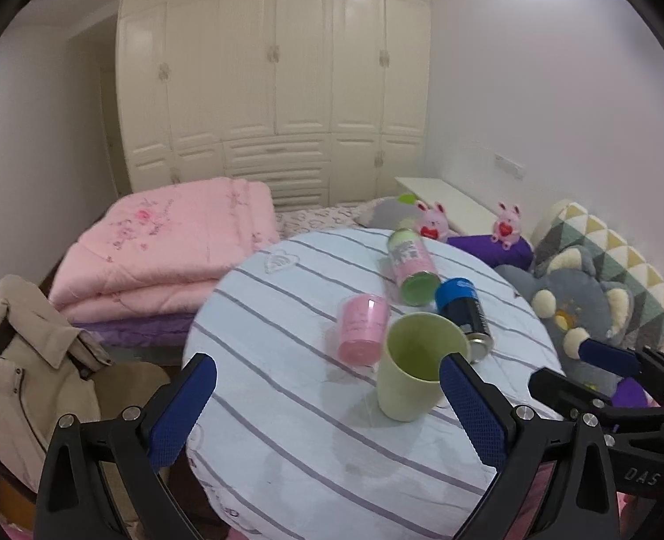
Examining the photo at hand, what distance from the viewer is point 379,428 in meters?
0.244

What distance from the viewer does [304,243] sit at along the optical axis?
1.753 feet

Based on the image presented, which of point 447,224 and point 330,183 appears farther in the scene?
point 330,183

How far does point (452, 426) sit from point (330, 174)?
6.584ft

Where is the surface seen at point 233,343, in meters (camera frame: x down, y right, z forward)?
(0.095, -0.129, 0.330)

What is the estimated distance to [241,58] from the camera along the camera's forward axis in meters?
1.366

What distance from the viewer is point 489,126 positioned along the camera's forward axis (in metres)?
1.249

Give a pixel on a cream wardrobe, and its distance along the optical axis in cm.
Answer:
[273,89], 155.8 cm

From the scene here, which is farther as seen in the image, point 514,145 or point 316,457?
point 514,145

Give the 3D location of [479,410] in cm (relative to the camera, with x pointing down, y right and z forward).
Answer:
(4.7, 5.0, 7.2)

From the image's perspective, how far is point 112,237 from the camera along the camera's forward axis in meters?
0.797

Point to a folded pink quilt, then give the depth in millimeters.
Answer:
(174, 247), 816 millimeters

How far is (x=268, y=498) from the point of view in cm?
17.6

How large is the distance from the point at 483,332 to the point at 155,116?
2.205 metres

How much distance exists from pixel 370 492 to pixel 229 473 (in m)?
0.135

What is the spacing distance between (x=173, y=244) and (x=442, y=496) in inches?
38.76

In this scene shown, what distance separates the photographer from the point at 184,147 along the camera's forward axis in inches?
64.35

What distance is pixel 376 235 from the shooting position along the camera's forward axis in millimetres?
570

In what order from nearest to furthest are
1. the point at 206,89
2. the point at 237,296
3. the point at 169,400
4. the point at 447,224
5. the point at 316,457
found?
the point at 169,400
the point at 316,457
the point at 237,296
the point at 447,224
the point at 206,89
